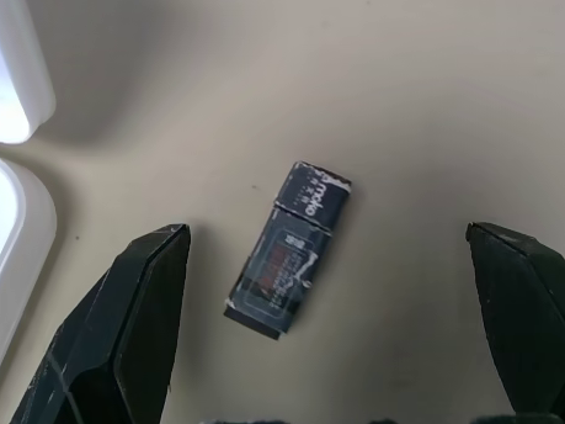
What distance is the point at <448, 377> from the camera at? About 12.7 cm.
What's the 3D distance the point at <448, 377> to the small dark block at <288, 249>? Looks like 5.6 cm.
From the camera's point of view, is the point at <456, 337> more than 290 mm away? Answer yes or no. no
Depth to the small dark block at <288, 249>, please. Depth: 11.6 cm.
